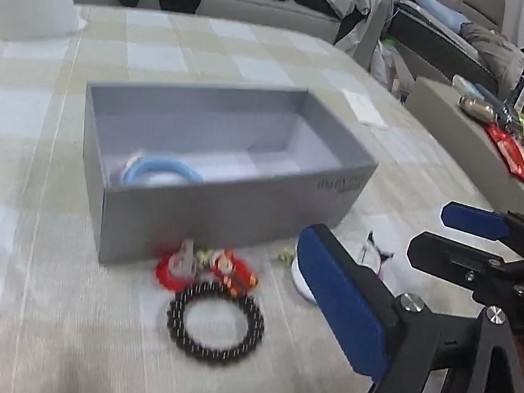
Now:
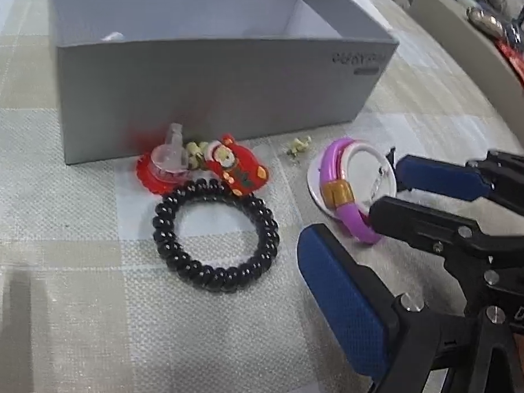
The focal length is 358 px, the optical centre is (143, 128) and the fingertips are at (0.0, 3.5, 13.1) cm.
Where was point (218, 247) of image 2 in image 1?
[216, 333]
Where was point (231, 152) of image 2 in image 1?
[231, 262]
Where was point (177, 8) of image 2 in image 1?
[193, 132]
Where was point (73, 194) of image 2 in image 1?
[105, 288]
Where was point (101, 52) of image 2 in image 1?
[137, 194]
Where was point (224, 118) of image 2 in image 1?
[227, 233]
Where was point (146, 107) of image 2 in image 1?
[166, 226]
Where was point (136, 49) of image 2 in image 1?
[163, 191]
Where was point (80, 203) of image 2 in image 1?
[110, 295]
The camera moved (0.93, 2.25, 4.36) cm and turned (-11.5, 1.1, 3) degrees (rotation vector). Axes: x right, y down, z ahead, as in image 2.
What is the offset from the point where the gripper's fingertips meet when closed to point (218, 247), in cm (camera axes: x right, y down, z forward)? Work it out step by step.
Same point in image 1: (216, 333)
Lens distortion: too large to triangulate
Depth by eye: about 13.8 cm
Right of the camera: about 3.1 cm
Down from the camera: about 4.9 cm
Offset = (right, down, depth) - fingertips = (3.1, 4.9, 13.8) - (0.0, 3.5, 13.1) = (3.1, 1.4, 0.7) cm
Would the fingertips close on that exact spot? maybe
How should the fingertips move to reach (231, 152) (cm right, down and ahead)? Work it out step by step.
Same point in image 1: (231, 262)
Lens distortion: too large to triangulate
Depth by eye: about 14.7 cm
Right of the camera = (x - centre x) * depth / focal length = (231 - 143) * 14.7 / 358 = 3.6 cm
Down from the camera = (y - centre y) * depth / focal length = (152 - 128) * 14.7 / 358 = 1.0 cm
Offset = (right, down, depth) - fingertips = (3.6, 1.0, 14.7) - (0.0, 3.5, 13.1) = (3.6, -2.5, 1.6) cm
Would the fingertips close on that exact spot? no
